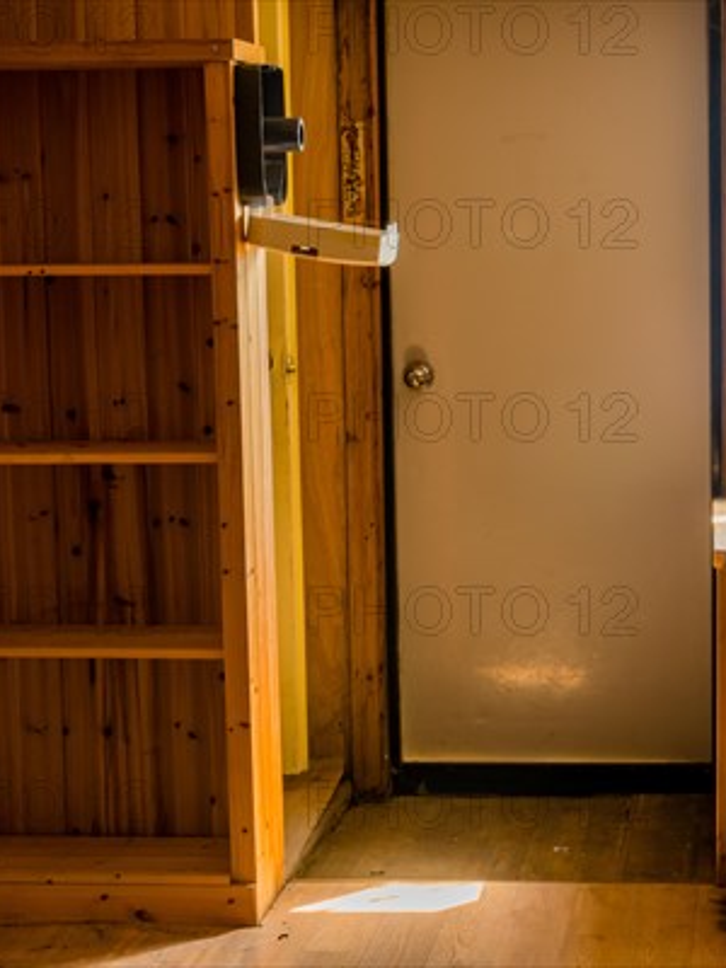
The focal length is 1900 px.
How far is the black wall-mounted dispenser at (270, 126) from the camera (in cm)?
372.3
